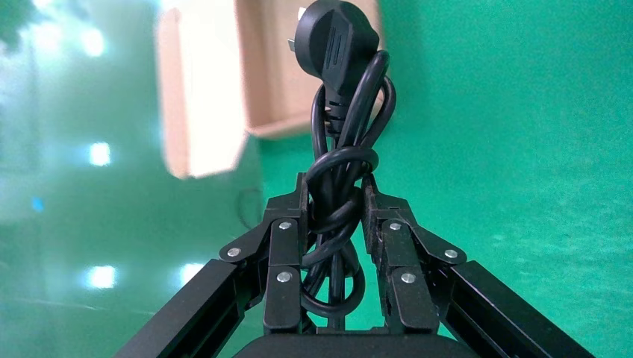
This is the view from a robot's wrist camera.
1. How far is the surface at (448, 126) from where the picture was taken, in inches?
Depth: 14.5 in.
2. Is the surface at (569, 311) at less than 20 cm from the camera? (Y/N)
N.
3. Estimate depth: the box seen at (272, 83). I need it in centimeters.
45.2 cm from the camera.
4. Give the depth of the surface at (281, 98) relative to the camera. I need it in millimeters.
About 448 mm from the camera.
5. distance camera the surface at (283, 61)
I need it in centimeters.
Roughly 44.7 cm.
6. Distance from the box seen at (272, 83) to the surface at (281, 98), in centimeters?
2.6 cm or so.
